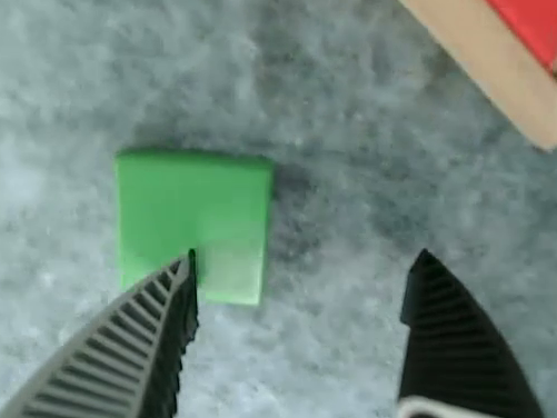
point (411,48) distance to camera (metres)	0.111
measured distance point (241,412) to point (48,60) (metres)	0.111
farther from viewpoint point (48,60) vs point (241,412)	point (241,412)
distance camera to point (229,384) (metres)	0.147
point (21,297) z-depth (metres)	0.137
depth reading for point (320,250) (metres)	0.131
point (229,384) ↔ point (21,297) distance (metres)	0.064
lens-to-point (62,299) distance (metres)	0.137
